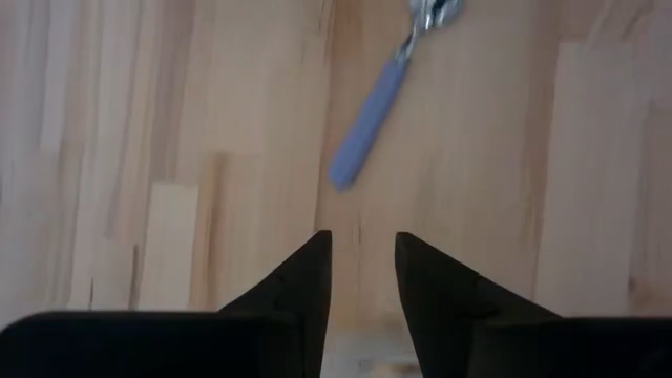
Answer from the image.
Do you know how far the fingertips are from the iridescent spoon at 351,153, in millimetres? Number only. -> 126
